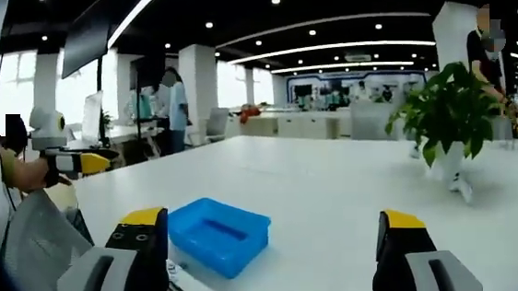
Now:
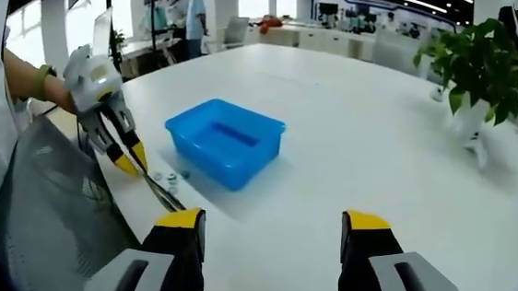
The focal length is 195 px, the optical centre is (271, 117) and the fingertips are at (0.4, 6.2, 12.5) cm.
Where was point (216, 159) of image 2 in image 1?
[211, 252]
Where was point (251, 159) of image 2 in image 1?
[242, 251]
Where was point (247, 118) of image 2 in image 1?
[235, 215]
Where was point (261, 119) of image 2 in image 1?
[248, 215]
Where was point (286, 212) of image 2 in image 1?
out of view
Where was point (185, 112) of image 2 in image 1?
[178, 210]
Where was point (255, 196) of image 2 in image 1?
[250, 282]
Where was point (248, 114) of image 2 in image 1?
[236, 211]
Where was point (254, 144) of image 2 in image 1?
[244, 237]
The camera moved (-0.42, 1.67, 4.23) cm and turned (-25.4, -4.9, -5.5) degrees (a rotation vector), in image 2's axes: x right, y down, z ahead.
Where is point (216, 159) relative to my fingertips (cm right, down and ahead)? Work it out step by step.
Same point in image 1: (211, 252)
Lens distortion: too large to triangulate
Estimated depth ≈ 22.3 cm
Right of the camera ≈ -6.7 cm
Down from the camera ≈ 5.1 cm
Offset = (right, down, depth) - fingertips = (-6.7, 5.1, 22.3) - (0.4, 6.2, 12.5) = (-7.1, -1.1, 9.8) cm
Between the fingers? no
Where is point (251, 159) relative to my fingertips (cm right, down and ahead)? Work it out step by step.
Same point in image 1: (242, 251)
Lens distortion: too large to triangulate
Estimated depth ≈ 23.8 cm
Right of the camera ≈ -2.6 cm
Down from the camera ≈ 5.3 cm
Offset = (right, down, depth) - fingertips = (-2.6, 5.3, 23.8) - (0.4, 6.2, 12.5) = (-3.0, -0.9, 11.3) cm
Between the fingers? no
